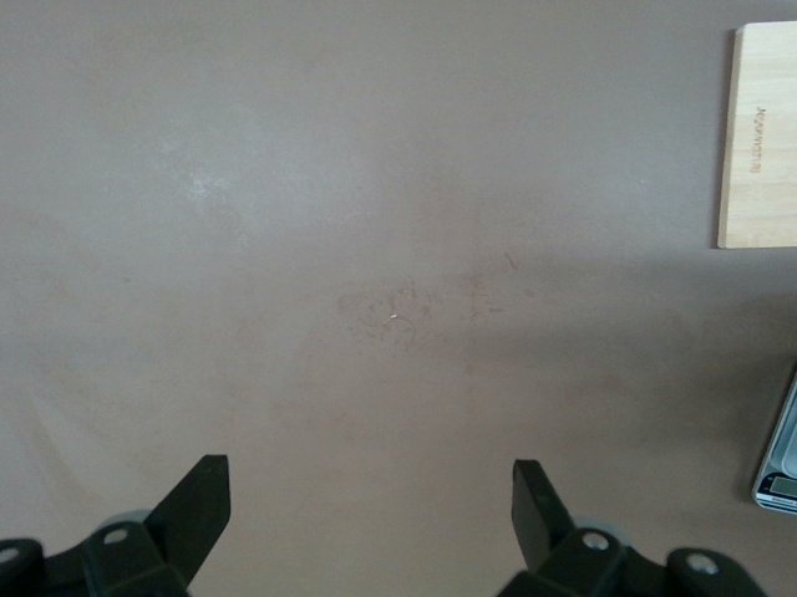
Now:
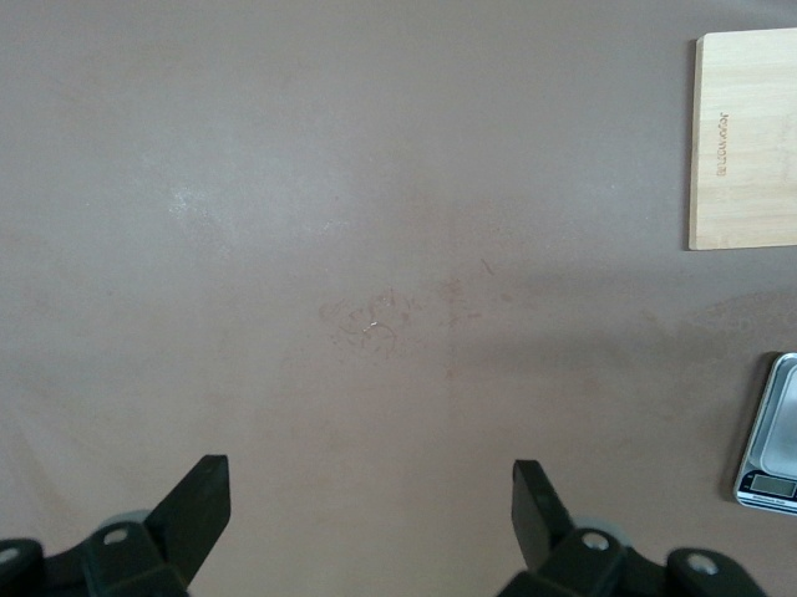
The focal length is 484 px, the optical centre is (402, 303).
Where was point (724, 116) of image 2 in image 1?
[761, 110]
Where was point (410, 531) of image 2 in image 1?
[424, 524]
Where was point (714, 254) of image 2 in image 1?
[743, 253]
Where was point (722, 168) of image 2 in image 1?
[757, 165]
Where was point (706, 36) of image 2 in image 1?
[747, 26]
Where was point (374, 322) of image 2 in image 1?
[394, 315]
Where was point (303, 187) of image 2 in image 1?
[325, 175]
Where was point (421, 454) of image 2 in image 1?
[438, 448]
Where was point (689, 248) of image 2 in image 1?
[717, 246]
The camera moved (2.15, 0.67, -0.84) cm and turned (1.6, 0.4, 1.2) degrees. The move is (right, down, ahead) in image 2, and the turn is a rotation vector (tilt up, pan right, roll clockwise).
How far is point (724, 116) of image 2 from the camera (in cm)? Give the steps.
Same point in image 1: (761, 110)
Lens distortion: small
Corrected for the turn = (761, 110) rotated by (-1.6, -0.4, -1.2) degrees = (748, 119)
Shift in x = 748 - 724 = 24 px
Pixels from centre = 748 - 402 = 346 px
Depth = (focal length * move right - pixels from centre * move ahead) / shift = (484 * 2.15 - 346 * (-0.84)) / 24 = (1040.6 - (-290.64)) / 24 = 1331.24 / 24 = 55.5 cm
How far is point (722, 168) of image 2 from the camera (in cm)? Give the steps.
Same point in image 1: (757, 165)
Lens distortion: small
Corrected for the turn = (757, 165) rotated by (-1.6, -0.4, -1.2) degrees = (746, 173)
Shift in x = 746 - 722 = 24 px
Pixels from centre = 746 - 402 = 344 px
Depth = (focal length * move right - pixels from centre * move ahead) / shift = (484 * 2.15 - 344 * (-0.84)) / 24 = (1040.6 - (-288.96)) / 24 = 1329.56 / 24 = 55.4 cm
